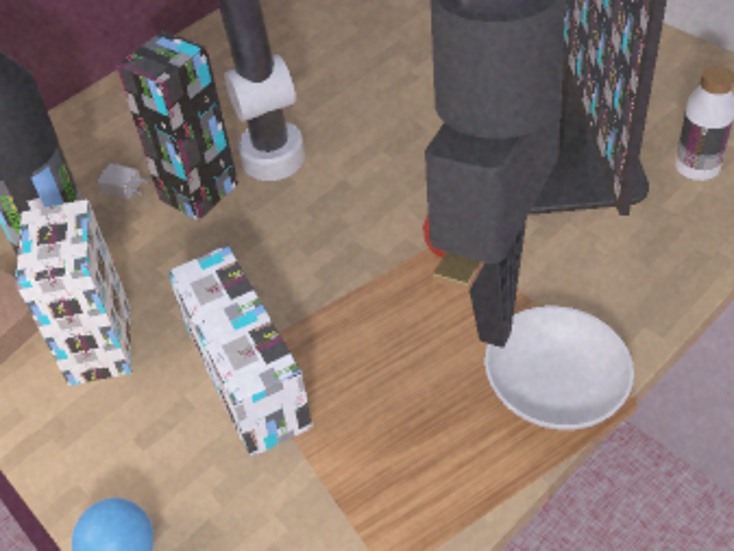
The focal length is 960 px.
* **the bottle @ (706, 125) distance to camera (centimeters):** 100
* **the surface at (201, 147) depth from viewpoint (centimeters):** 102
* **the surface at (375, 255)/the surface at (652, 412) closer to camera:** surface at (375, 255)
